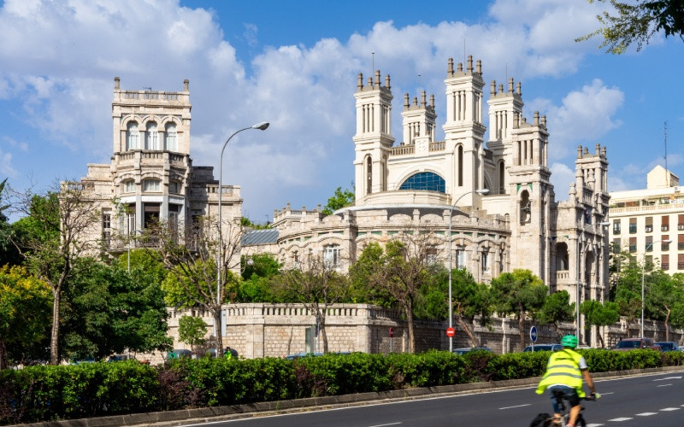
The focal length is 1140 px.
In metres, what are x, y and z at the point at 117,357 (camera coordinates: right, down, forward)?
(-9.42, 6.05, 48.00)

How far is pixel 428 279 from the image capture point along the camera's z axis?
64625 mm

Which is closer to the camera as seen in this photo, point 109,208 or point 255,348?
point 255,348

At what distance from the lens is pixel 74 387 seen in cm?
2178

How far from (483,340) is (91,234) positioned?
26.8m

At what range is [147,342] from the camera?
46.2 m

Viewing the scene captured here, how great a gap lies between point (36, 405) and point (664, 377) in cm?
3017

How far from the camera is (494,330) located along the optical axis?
7181 centimetres

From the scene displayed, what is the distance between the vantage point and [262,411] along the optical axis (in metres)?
25.8

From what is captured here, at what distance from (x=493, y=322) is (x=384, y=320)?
1288 centimetres

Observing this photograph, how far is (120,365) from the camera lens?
23.0 meters

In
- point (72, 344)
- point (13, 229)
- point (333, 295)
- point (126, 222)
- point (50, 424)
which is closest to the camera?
point (50, 424)

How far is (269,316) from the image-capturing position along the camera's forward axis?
5838 centimetres

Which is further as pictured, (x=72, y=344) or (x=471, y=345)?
(x=471, y=345)

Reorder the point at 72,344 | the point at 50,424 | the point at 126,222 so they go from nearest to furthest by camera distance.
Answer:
the point at 50,424
the point at 72,344
the point at 126,222

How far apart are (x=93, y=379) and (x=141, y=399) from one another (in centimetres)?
133

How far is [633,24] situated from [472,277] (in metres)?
62.5

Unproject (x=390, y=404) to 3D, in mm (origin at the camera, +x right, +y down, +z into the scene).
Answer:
(1235, 4886, 29234)

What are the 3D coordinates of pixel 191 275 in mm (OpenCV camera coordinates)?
(-6612, 2716, 50094)

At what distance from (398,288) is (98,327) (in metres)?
23.0

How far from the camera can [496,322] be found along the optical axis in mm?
72688

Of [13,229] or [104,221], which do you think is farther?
[104,221]

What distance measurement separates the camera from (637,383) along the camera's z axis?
39656 mm
